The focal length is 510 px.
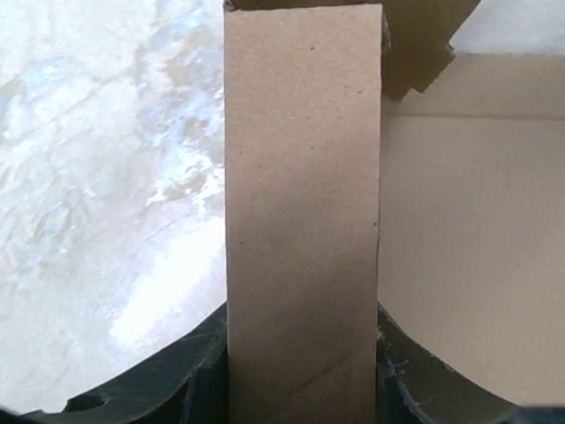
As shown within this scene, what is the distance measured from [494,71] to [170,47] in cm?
14.7

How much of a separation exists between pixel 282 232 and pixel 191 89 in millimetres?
155

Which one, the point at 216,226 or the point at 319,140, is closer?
the point at 319,140

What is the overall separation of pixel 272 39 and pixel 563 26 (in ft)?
0.600

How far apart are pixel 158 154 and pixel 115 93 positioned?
1.32 inches

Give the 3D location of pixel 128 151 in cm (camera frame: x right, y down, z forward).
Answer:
(-7.0, -2.7, 23.9)

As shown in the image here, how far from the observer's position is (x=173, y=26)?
23.3 cm

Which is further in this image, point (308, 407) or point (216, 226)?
point (216, 226)

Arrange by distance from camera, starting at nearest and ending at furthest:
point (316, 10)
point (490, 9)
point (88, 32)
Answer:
1. point (316, 10)
2. point (490, 9)
3. point (88, 32)

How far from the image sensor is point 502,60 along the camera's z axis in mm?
218

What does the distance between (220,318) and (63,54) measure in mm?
177

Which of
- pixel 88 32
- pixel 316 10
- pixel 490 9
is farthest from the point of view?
pixel 88 32

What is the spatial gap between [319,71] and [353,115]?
0.010m

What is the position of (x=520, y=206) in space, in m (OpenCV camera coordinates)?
(0.109, -0.003, 0.221)

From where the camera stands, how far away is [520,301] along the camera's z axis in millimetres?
223

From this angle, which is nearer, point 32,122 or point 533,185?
point 533,185

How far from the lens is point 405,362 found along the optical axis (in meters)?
0.089

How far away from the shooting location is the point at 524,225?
0.725 feet

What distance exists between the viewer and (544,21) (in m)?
0.215

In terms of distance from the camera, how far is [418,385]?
0.078 meters

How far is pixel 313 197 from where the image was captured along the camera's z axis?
95mm

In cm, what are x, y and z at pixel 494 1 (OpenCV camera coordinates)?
(9.5, -9.4, 21.7)

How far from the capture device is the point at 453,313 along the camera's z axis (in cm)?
22.7
